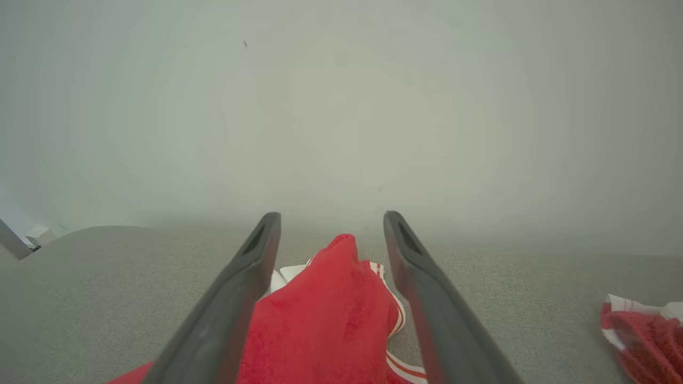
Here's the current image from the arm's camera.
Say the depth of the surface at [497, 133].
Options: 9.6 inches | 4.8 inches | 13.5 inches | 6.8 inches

13.5 inches

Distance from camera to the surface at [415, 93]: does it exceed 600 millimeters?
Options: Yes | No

No

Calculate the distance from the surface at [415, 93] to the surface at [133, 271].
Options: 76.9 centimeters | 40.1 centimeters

40.1 centimeters

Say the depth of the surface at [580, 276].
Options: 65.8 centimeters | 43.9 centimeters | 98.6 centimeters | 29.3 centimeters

29.3 centimeters

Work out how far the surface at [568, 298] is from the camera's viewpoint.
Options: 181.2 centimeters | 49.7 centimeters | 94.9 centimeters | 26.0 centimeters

26.0 centimeters

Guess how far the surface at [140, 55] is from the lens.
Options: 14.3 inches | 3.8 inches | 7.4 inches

14.3 inches

